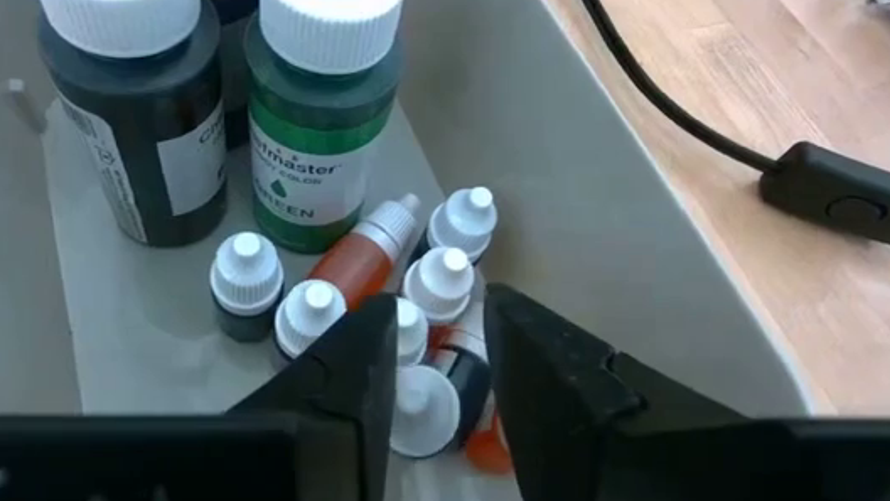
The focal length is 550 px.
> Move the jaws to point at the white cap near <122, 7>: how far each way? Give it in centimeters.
5.8 to the left, then 5.5 up
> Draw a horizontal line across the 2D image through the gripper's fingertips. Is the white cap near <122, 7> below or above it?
above
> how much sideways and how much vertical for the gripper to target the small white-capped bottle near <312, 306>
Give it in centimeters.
2.9 to the left, then 1.0 down
